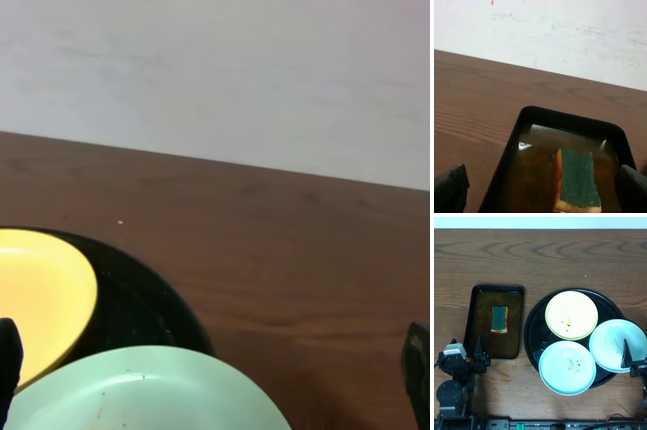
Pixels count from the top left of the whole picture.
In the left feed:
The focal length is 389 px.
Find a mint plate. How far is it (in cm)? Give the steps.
Pixel: (152, 394)
Endpoints: (28, 387), (258, 387)
Size in the image = 258 − 28 = 230 px
Actual size ≈ 14.1 cm
Distance = focal length × actual size / size in the image = 389 × 14.1 / 230 = 23.8 cm
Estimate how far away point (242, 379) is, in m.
0.24
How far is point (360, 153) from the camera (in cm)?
59.5
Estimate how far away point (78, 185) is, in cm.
50.4
